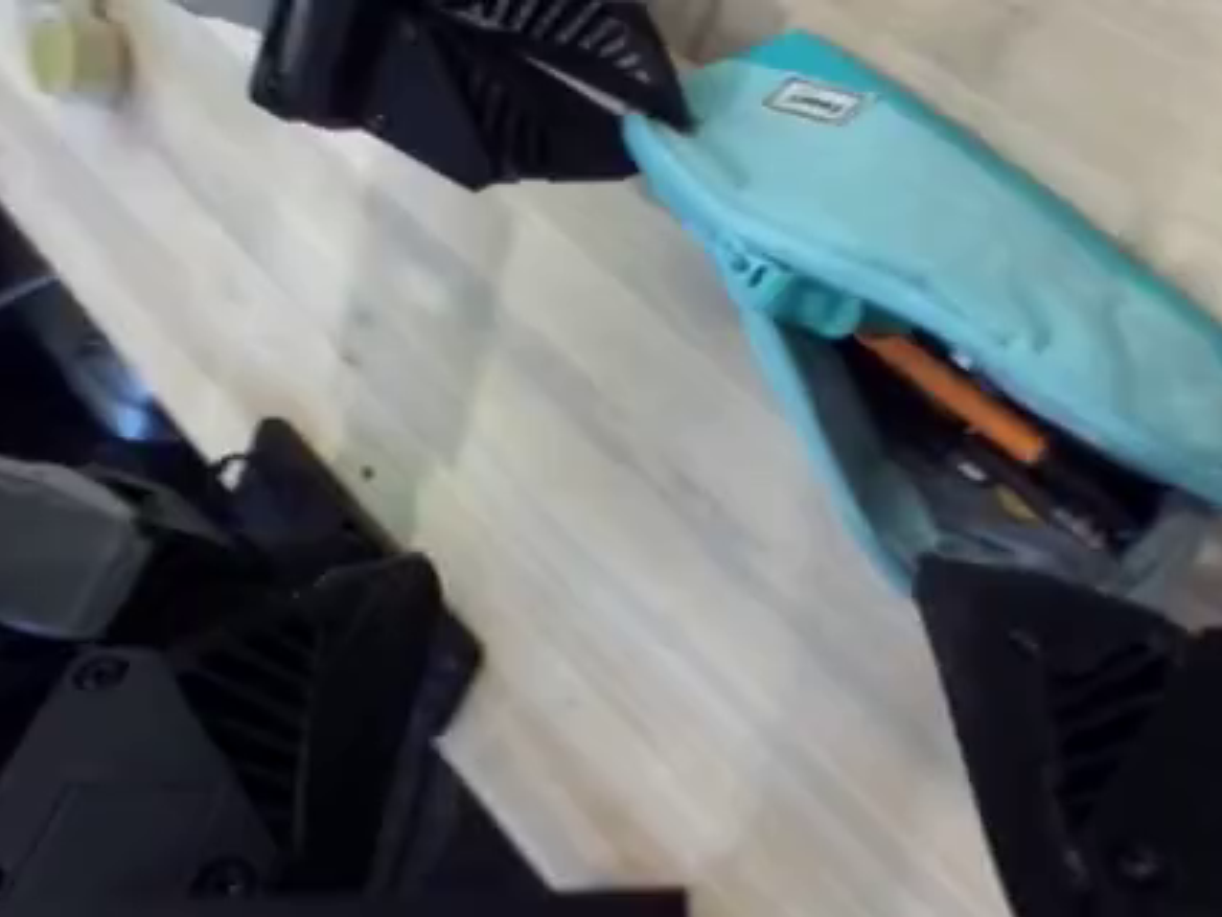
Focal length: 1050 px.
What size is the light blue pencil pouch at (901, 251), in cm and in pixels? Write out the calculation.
Actual size ≈ 22.2 cm
Edge pixels: (748, 55), (1157, 578)
Size in the image = √((1157 - 748)² + (578 - 55)²) = 664 px
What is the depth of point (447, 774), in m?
0.566
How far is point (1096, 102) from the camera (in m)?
0.337
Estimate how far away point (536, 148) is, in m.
0.347
